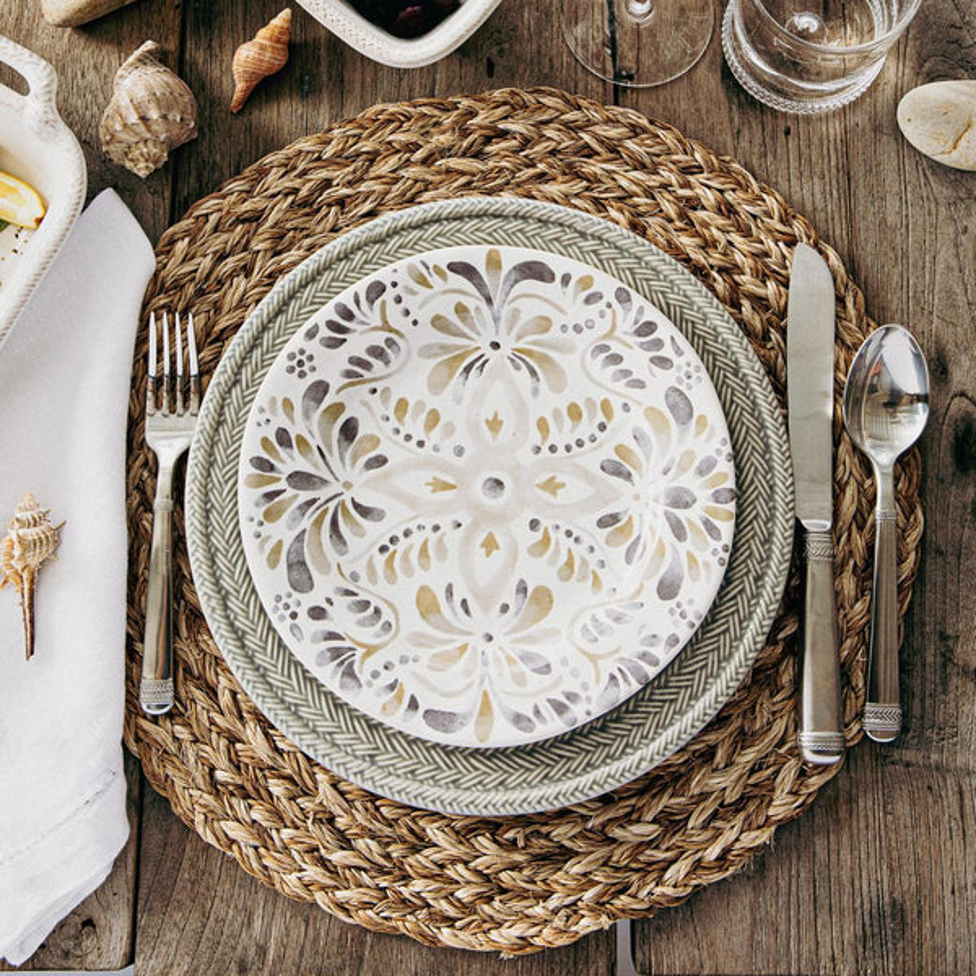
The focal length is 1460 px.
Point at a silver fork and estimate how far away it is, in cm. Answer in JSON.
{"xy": [168, 453], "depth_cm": 67.7}
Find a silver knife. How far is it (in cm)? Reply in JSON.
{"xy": [815, 498], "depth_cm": 66.6}
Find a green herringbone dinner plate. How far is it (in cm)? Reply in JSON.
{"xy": [602, 736], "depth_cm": 63.6}
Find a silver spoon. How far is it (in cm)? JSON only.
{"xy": [884, 440], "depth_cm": 68.0}
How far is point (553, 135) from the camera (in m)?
0.702
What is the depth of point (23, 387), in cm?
69.1
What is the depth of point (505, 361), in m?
0.671
